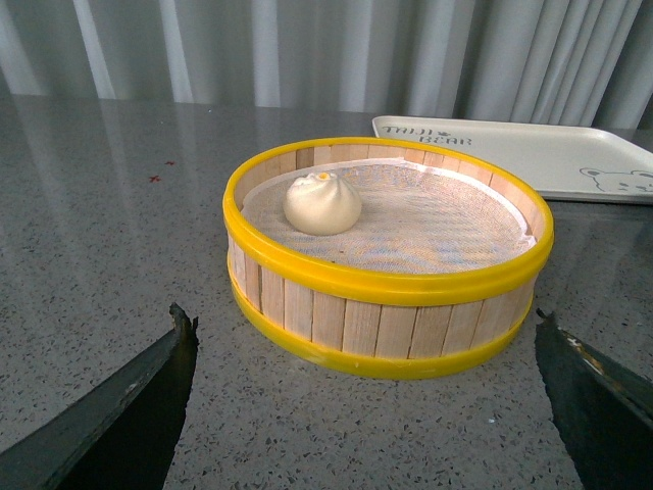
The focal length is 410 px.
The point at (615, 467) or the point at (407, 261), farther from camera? the point at (407, 261)
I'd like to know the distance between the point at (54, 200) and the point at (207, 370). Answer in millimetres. 279 mm
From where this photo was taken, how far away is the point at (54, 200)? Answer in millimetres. 387 mm
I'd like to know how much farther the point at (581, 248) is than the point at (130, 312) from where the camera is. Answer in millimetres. 101 mm
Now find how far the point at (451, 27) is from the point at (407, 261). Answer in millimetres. 543 mm
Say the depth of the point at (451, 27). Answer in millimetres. 647 mm
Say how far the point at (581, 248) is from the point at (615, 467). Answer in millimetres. 337 mm
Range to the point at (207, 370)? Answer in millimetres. 225 mm
